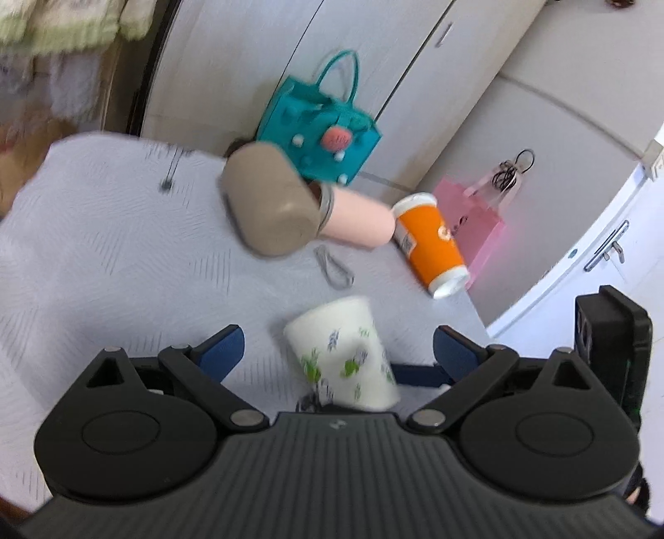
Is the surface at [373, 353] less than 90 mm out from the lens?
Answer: No
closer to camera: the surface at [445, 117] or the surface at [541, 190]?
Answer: The surface at [541, 190] is in front.
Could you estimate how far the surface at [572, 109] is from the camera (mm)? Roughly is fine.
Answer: Its depth is about 665 mm.
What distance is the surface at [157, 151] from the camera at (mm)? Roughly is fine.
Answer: That's 315 mm.
